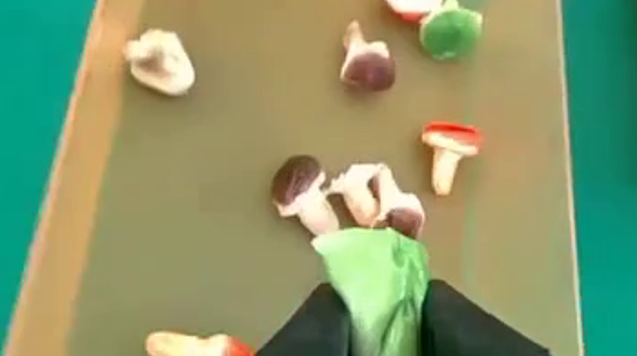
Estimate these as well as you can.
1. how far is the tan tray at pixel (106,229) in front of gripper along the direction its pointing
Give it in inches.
The axial distance from the jaws to the tan tray at pixel (106,229) is 4.9in.
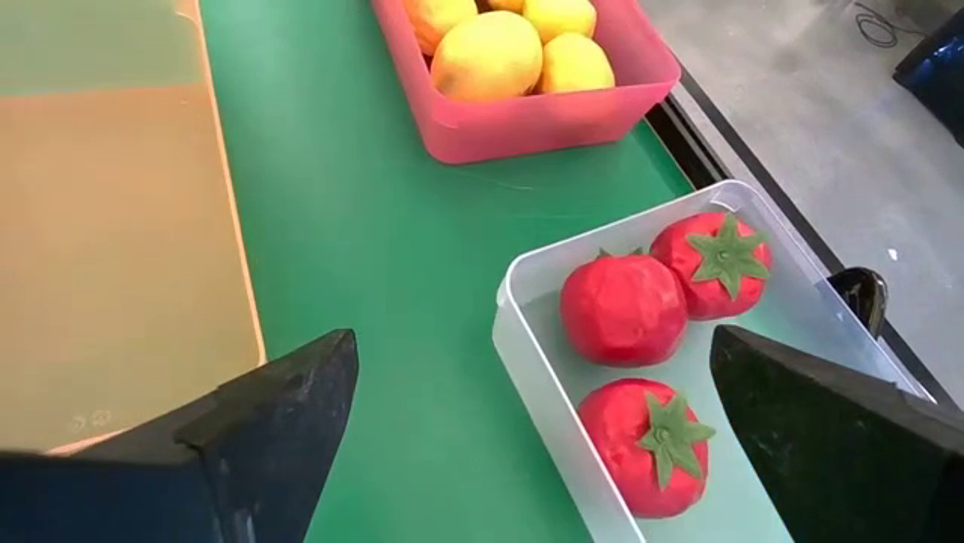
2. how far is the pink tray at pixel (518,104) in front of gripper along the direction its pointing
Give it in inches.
The axial distance from the jaws to the pink tray at pixel (518,104) is 8.8in.
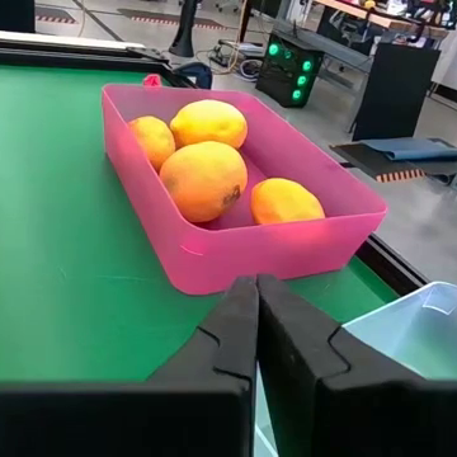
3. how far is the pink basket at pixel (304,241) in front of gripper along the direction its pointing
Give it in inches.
The axial distance from the jaws to the pink basket at pixel (304,241) is 7.4in.
